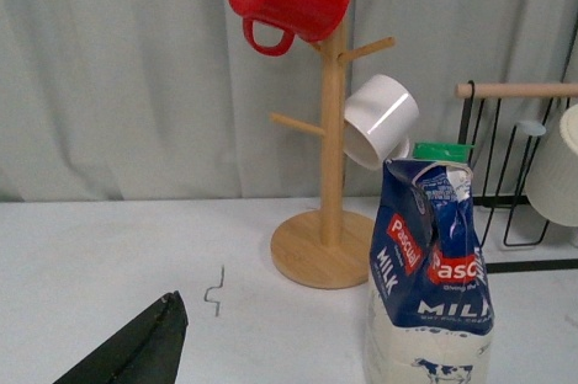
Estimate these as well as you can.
What's the left-right separation from the fingertips to the milk? -> I need to move sideways to line up with the milk, and the move is 4.9 cm to the right.
Point the gripper at the milk: going by the camera picture, up or down? -> Aiming the end effector at the milk requires, in the camera image, a move down.
Can you tell how far the milk is from the camera? -> Relative to the camera, the milk sits at a depth of 28.8 cm.
